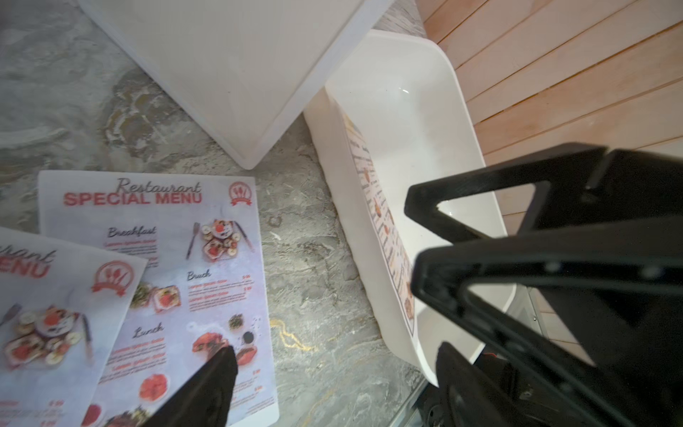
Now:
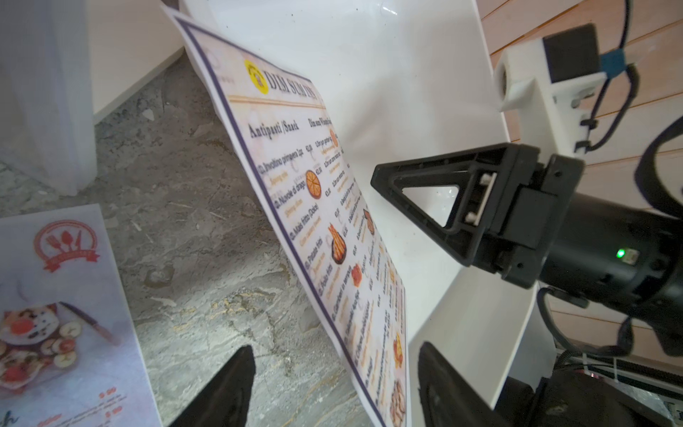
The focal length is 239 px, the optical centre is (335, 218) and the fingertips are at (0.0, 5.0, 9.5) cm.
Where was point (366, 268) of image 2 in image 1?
[394, 247]
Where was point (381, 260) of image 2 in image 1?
[399, 244]
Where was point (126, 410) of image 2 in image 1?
[253, 290]
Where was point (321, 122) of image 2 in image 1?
[366, 149]
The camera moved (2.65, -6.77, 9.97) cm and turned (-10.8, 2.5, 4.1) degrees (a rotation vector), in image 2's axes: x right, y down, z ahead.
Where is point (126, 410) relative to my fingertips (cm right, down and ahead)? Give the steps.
In image 1: (253, 290)
Lens distortion: small
Corrected for the turn = (253, 290) rotated by (10.8, -2.5, -4.1) degrees = (248, 250)
Parallax in y = 250 - 410 = -160 px
Pixels from centre = 250 - 218 = 32 px
Depth = (focal length × move down - pixels from centre × move ahead) / parallax = (239 × (-6.77) - 32 × 9.97) / (-160) = (-1618.03 - 319.04) / (-160) = -1937.07 / (-160) = 12.1 cm
Right of the camera ≈ -10.6 cm
Down from the camera ≈ 9.2 cm
From the fingertips = (right, down, depth) - fingertips = (-10.6, 9.2, 12.1) - (0.0, 5.0, 9.5) = (-10.6, 4.2, 2.6) cm
Between the fingers? no
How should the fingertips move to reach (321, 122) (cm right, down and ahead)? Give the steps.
In image 1: (366, 149)
Lens distortion: small
Corrected for the turn = (366, 149) rotated by (10.8, -2.5, -4.1) degrees = (350, 95)
Parallax in x = 350 - 321 = 29 px
Pixels from centre = 350 - 335 = 15 px
Depth = (focal length × move right - pixels from centre × move ahead) / parallax = (239 × 2.65 - 15 × 9.97) / 29 = (633.35 - 149.55) / 29 = 483.8 / 29 = 16.7 cm
Right of the camera ≈ -1.0 cm
Down from the camera ≈ -6.2 cm
From the fingertips = (right, down, depth) - fingertips = (-1.0, -6.2, 16.7) - (0.0, 5.0, 9.5) = (-1.0, -11.2, 7.2) cm
Between the fingers? no
